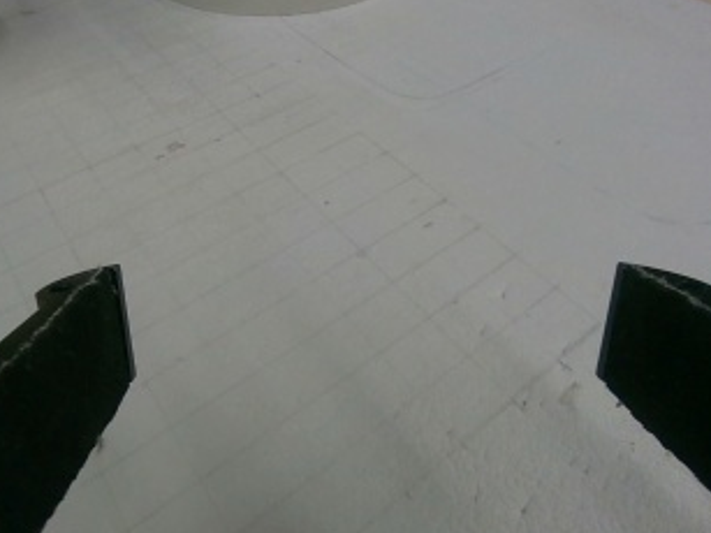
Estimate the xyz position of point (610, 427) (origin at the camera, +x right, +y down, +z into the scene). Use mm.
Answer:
(80, 51, 166)

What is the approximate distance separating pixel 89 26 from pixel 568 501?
0.358m

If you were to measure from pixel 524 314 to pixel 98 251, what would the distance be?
0.554 feet

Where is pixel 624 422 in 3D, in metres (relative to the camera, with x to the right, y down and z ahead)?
(0.085, 0.050, 0.167)

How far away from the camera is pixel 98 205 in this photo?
21.3 centimetres

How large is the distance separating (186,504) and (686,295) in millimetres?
134

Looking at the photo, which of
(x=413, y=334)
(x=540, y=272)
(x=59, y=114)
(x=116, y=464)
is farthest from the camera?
(x=59, y=114)

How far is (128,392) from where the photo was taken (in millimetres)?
162

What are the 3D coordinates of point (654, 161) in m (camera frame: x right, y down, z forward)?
(0.138, -0.049, 0.246)

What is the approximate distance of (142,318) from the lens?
0.180 meters

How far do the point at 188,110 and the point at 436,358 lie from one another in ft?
0.593

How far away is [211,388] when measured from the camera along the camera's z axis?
16.5 cm

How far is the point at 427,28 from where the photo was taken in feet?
1.028

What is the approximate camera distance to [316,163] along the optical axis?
23.6cm

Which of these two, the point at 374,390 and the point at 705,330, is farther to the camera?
the point at 374,390

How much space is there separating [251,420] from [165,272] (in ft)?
0.235

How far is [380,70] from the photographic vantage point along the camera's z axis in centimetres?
28.4

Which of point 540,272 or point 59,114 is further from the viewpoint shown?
point 59,114

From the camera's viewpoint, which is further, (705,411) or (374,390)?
(374,390)

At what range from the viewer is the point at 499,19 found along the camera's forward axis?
0.322 meters

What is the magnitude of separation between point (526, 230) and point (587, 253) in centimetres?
2.4

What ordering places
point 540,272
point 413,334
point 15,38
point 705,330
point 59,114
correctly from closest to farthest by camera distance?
point 705,330, point 413,334, point 540,272, point 59,114, point 15,38

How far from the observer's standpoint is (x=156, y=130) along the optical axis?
9.67 inches
